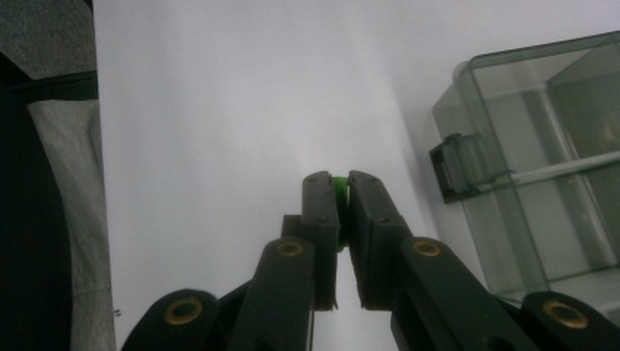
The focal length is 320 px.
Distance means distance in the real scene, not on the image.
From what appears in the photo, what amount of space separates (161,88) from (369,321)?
0.15 m

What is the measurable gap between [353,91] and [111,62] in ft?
0.42

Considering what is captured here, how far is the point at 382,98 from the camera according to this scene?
163 mm

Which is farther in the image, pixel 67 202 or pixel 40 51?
pixel 40 51

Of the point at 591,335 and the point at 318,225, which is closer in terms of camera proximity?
the point at 591,335

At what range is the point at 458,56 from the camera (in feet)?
0.56

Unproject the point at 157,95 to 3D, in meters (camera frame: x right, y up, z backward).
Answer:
(-0.077, 0.041, -0.162)

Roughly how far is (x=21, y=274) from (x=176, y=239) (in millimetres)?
106

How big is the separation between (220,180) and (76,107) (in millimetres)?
174

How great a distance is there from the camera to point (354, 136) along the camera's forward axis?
159 mm

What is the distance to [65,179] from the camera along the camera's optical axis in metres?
0.22

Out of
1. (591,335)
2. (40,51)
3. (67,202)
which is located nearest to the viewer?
(591,335)

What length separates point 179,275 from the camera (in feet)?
0.47

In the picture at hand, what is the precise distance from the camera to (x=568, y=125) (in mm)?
155

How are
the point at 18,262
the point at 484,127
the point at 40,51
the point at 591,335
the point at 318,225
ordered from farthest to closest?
the point at 40,51 > the point at 18,262 > the point at 484,127 > the point at 318,225 > the point at 591,335

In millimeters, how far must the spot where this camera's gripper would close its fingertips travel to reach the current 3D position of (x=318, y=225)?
41

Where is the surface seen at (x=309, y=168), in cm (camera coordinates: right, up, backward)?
(0.0, 0.4, -15.5)

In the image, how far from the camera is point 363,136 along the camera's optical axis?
6.25 inches

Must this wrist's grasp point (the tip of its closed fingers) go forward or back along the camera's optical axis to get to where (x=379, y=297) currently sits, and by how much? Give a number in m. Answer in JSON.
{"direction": "back", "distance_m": 0.036}

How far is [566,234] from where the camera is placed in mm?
149

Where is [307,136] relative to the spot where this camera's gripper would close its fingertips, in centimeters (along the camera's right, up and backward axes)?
(-0.9, 2.8, -4.6)

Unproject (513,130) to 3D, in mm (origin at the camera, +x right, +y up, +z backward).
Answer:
(105, 23, -161)

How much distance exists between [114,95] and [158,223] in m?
0.07

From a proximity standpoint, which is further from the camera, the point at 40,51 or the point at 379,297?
the point at 40,51

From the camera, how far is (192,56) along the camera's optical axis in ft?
0.55

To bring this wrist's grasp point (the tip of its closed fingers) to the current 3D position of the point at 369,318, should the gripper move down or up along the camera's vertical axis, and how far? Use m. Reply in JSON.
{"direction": "down", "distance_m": 0.055}

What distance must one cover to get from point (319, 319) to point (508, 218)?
0.285 feet
